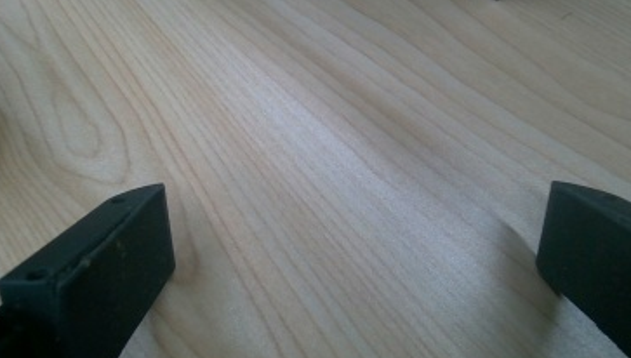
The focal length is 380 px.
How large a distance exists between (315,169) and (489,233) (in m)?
0.049

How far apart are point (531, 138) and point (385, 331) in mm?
71

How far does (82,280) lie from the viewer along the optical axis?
0.179 feet

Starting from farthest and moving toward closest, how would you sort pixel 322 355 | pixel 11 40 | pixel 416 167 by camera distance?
pixel 11 40 > pixel 416 167 > pixel 322 355

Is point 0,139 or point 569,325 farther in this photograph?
point 0,139

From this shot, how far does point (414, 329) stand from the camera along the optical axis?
0.087 meters

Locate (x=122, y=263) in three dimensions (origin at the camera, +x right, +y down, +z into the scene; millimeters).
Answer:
(-33, 14, 64)

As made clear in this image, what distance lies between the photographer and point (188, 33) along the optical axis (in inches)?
5.06

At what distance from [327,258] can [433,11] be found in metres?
0.097

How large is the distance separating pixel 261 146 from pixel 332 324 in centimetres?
5.1

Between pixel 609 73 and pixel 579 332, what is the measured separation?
8.5 cm

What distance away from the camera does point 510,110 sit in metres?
0.114

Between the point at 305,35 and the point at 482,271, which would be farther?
the point at 305,35

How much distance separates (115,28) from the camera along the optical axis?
0.130 meters

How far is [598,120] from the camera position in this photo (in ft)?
0.370

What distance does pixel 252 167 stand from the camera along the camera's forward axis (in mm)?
106

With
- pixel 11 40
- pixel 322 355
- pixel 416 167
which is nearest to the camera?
pixel 322 355

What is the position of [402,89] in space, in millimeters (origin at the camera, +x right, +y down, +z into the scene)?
(27, -28, 118)

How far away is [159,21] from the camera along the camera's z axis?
0.430 ft

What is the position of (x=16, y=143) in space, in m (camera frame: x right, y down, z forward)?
(-0.087, -0.010, 0.109)

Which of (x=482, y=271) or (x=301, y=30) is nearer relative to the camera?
(x=482, y=271)

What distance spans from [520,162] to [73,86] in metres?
0.138

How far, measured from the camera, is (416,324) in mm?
88
